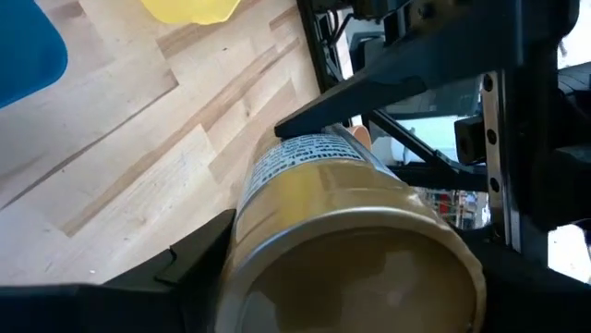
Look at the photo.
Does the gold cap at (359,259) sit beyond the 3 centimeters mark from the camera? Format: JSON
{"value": true}
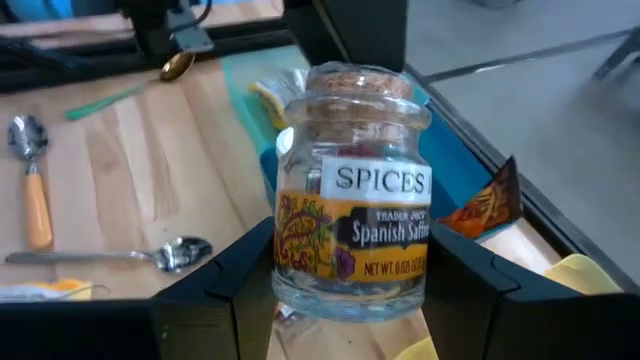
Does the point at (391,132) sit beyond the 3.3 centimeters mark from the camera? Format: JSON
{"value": true}
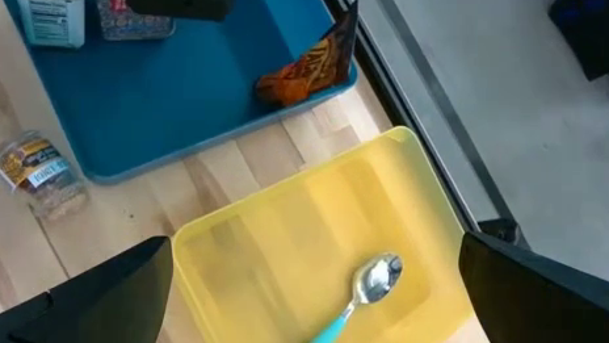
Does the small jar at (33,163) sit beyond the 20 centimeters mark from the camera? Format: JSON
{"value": true}
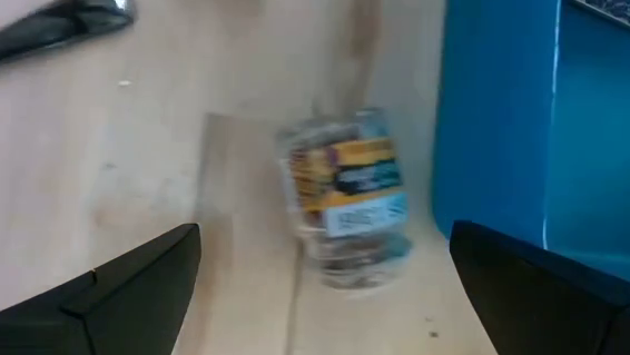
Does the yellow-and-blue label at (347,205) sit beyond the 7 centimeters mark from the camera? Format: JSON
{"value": true}
